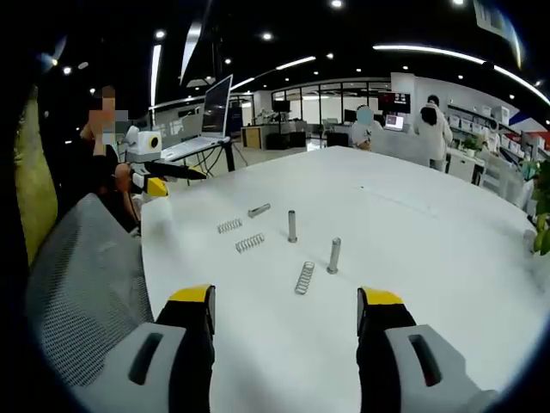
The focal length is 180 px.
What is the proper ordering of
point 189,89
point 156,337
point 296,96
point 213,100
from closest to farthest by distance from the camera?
point 156,337
point 213,100
point 189,89
point 296,96

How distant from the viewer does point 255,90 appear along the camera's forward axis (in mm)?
5281

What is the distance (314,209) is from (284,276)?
0.202 m

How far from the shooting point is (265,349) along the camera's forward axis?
153 millimetres

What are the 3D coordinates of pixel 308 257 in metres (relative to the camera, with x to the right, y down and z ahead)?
(0.041, 0.075, 0.280)

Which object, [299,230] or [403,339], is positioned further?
[299,230]

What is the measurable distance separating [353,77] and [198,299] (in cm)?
663.5

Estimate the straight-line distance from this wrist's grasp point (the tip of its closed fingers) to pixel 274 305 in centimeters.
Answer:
10.1

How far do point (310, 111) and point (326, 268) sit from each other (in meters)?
6.437

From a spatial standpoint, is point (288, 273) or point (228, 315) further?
point (288, 273)

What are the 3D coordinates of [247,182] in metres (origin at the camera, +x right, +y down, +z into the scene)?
(-0.121, -0.092, 0.601)

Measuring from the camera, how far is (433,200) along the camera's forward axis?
41.9cm

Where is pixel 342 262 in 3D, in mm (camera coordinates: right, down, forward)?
(92, 81, 264)

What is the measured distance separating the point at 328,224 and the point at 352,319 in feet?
0.674

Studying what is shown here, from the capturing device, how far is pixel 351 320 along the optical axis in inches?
6.96

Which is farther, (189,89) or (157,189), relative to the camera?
(189,89)

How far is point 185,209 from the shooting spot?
457 millimetres

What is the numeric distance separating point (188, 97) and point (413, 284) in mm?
6698

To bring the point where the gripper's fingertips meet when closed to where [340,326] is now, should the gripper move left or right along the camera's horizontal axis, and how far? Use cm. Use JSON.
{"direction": "right", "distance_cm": 6.2}

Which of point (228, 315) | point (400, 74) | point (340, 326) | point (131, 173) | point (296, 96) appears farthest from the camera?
point (296, 96)

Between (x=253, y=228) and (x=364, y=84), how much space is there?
20.990ft

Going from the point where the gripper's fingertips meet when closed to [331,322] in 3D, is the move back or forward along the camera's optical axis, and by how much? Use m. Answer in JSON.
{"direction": "forward", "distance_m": 0.054}

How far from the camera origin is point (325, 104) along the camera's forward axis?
5.316 meters

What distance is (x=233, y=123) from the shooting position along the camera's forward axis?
18.185ft

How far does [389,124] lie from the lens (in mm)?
2602

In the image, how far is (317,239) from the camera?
1.047 feet

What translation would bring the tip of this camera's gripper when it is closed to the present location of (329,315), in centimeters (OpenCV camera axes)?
(5.2, 6.4, 6.2)
